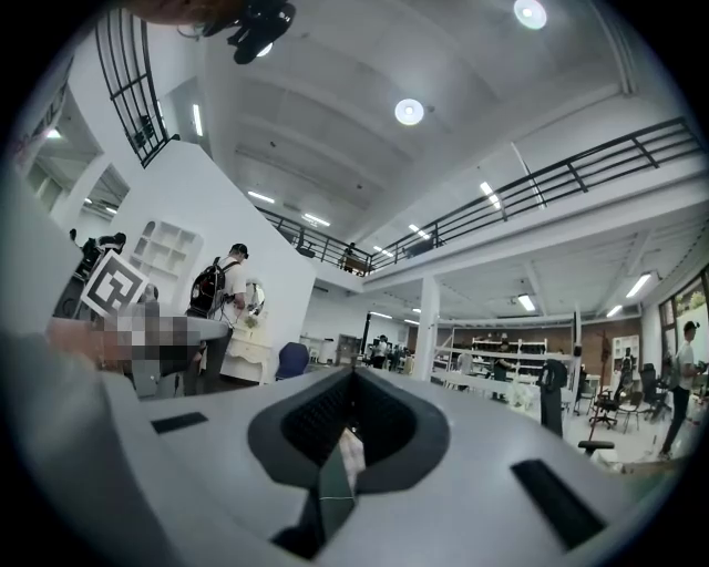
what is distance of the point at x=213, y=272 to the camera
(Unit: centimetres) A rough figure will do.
145 cm

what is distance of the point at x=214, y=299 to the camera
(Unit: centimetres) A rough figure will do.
145 cm

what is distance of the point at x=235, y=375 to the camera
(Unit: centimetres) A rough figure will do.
202 cm

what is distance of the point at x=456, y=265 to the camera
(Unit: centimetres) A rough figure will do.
244 cm

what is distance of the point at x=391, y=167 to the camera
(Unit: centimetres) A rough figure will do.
501 cm

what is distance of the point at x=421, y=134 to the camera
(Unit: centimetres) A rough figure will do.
369 cm

